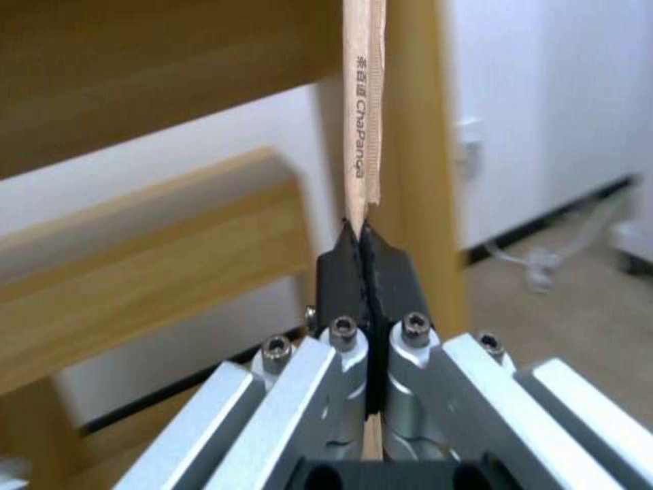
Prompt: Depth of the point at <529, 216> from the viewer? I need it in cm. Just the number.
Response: 111.4

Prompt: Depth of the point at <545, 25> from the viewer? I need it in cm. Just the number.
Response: 95.8

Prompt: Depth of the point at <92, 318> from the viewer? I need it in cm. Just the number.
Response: 35.7

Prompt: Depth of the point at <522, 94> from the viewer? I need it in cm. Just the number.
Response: 99.3

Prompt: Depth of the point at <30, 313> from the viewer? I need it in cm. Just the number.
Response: 34.1

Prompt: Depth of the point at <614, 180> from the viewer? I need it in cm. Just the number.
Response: 117.5

